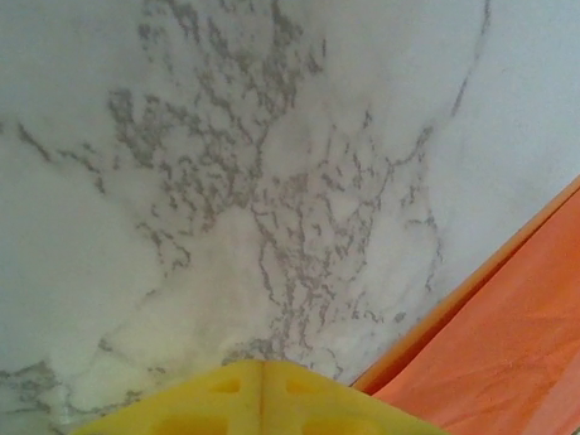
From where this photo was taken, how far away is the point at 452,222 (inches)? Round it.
About 4 in
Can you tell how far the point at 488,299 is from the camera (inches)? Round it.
About 5 in
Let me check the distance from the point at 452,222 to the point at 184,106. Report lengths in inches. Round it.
About 3 in
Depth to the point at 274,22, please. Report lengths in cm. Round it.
About 6 cm
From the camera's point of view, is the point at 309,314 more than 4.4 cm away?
Yes
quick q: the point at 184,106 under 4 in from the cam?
Yes
